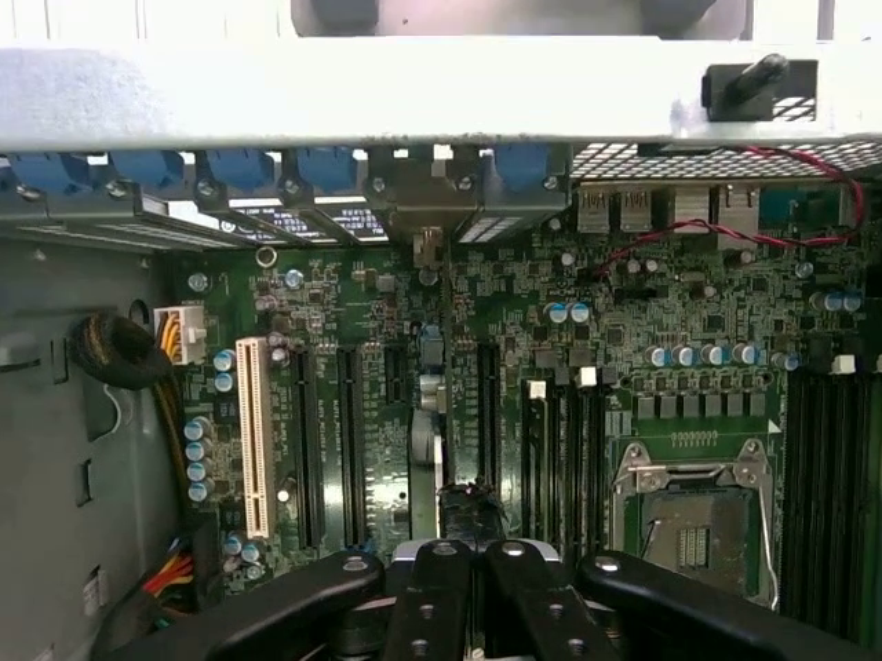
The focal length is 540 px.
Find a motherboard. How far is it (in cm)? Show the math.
Location: (611, 400)
Endpoints: (184, 384), (870, 404)
Apparent size = sqrt((870 - 184)**2 + (404 - 384)**2) = 686 px
Actual size ~ 31.1 cm
Distance from the camera = focal length * actual size / apparent size = 540 * 31.1 / 686 = 24.5 cm
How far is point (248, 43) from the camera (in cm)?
8.5
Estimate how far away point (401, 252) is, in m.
0.237
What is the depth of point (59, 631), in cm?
16.8
